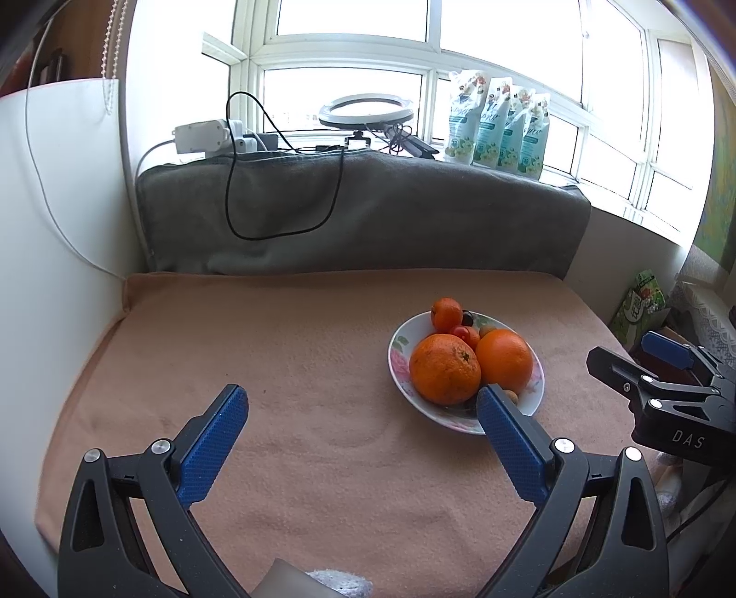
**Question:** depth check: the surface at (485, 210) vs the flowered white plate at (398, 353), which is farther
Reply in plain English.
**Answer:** Between the flowered white plate at (398, 353) and the surface at (485, 210), the one that lies farther from the camera is the surface at (485, 210).

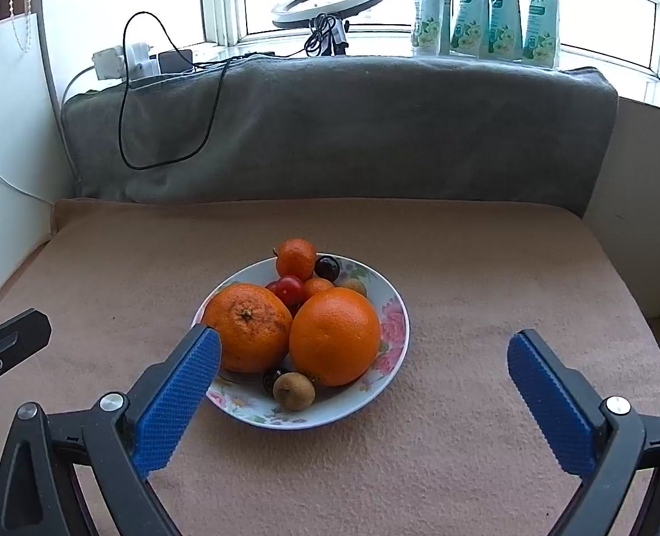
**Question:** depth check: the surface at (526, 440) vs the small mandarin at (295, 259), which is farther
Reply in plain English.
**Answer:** Between the small mandarin at (295, 259) and the surface at (526, 440), the one that lies farther from the camera is the small mandarin at (295, 259).

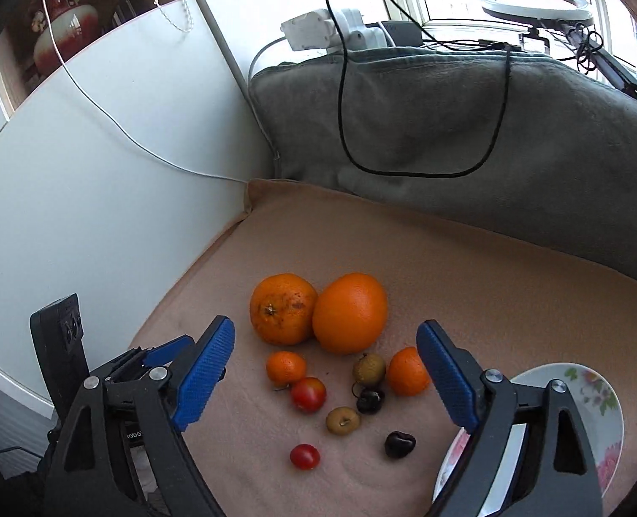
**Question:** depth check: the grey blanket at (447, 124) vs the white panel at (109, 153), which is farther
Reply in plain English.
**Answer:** Between the white panel at (109, 153) and the grey blanket at (447, 124), the one that lies farther from the camera is the white panel.

